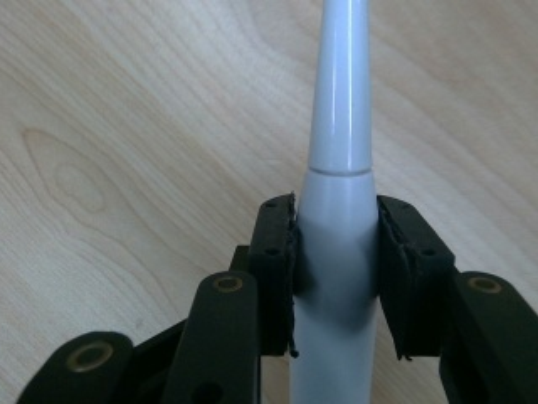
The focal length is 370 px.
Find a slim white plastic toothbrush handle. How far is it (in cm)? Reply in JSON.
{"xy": [337, 169], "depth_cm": 8.2}
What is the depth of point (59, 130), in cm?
14.7
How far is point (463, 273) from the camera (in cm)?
7.4
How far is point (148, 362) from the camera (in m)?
0.06
